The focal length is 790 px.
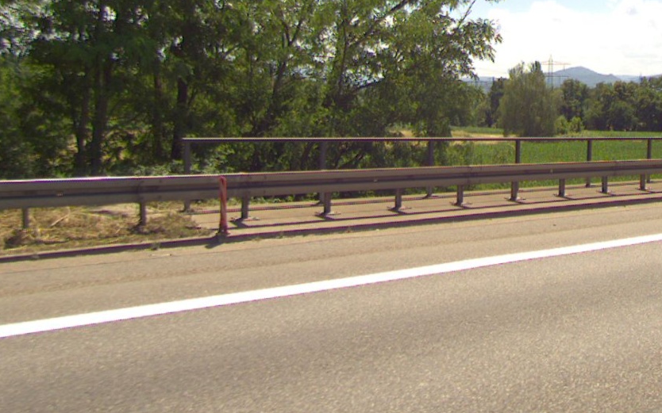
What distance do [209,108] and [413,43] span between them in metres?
5.93

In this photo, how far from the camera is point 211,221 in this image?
1062cm

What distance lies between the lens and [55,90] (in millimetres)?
17927

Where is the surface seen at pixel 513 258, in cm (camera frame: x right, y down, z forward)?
(211, 58, 896)

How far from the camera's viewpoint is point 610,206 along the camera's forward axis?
1375 cm

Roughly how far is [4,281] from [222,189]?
2988mm

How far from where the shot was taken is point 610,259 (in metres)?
8.44

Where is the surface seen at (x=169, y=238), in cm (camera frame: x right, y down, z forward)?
(-182, 34, 958)

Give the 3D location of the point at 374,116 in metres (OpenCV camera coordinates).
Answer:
(1.15, -2.24, 20.41)

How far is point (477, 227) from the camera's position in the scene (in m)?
11.0

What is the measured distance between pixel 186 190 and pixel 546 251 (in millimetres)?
4503

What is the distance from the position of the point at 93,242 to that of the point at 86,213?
3.83ft

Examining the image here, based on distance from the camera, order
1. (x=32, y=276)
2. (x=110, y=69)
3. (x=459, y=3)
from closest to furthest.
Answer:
(x=32, y=276)
(x=110, y=69)
(x=459, y=3)

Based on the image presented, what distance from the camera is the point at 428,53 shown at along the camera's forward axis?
17.5 m

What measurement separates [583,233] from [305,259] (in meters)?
4.11

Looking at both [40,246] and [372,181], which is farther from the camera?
[372,181]

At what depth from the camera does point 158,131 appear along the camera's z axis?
68.0 feet

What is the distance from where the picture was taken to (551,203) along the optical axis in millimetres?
13153

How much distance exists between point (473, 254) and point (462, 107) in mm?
9847

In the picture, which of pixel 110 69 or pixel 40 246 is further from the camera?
pixel 110 69

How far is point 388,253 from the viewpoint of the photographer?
8.92m

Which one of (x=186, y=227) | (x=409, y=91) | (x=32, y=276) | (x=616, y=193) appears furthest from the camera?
(x=409, y=91)

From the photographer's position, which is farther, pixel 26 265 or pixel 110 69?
pixel 110 69
